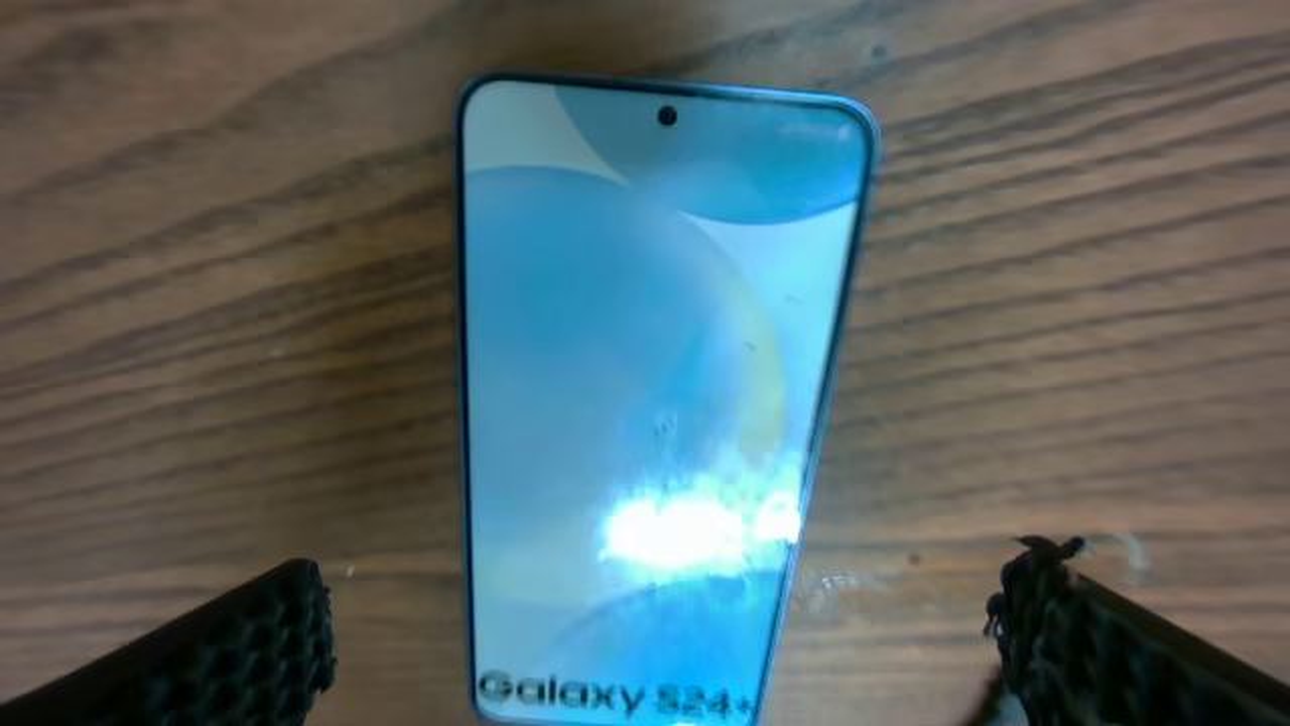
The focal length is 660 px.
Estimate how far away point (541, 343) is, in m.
0.128
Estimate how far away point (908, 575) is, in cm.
16.1
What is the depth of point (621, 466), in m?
0.139
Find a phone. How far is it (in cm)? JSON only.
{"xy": [660, 200], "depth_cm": 11.8}
